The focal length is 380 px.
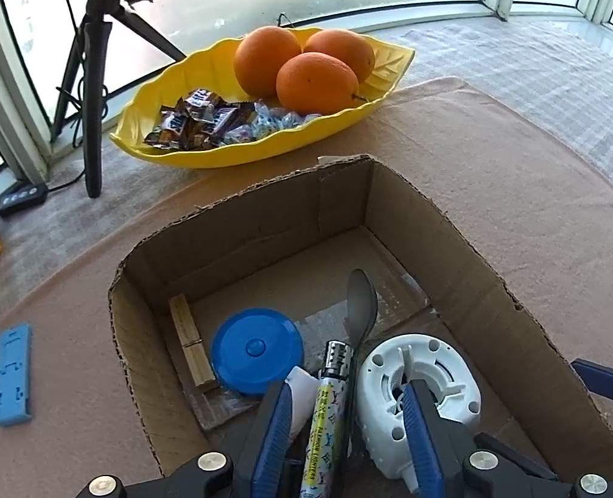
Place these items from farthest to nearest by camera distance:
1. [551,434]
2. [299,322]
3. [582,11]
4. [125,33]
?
[582,11], [125,33], [299,322], [551,434]

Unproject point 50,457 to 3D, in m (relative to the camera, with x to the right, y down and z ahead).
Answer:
(-0.171, 0.125, 0.173)

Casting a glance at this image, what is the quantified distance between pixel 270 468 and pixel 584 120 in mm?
535

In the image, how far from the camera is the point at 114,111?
1.239 ft

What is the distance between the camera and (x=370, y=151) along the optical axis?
0.320 metres

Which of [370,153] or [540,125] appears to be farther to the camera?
[540,125]

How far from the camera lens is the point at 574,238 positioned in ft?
0.842

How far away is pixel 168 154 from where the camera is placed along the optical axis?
249mm

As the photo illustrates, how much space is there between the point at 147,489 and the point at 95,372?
17.4cm

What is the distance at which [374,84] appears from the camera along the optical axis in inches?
14.25

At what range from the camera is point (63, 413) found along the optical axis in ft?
0.629

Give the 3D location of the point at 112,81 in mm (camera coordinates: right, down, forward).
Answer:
(-235, -206, 379)

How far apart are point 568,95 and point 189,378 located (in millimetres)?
589

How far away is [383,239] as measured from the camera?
0.805ft

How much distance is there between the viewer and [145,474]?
0.170 metres

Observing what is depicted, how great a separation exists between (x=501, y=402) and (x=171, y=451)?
0.177 meters

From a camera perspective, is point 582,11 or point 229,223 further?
point 582,11

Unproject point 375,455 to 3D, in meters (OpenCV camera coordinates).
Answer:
(0.028, 0.089, 0.143)

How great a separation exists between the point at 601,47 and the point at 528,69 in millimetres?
510

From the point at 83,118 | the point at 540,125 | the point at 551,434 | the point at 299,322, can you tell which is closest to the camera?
the point at 551,434

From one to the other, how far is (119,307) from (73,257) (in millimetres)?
146

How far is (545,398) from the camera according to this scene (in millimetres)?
152

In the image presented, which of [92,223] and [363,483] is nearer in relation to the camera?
[363,483]
